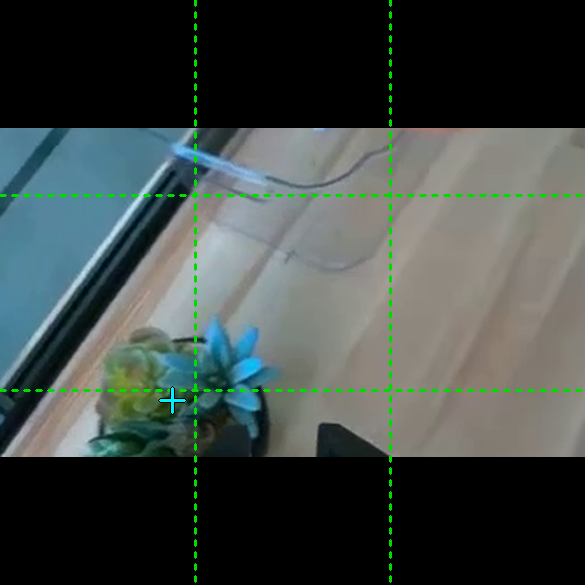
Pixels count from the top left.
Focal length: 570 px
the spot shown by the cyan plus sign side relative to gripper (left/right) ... left
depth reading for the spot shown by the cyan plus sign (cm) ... 30
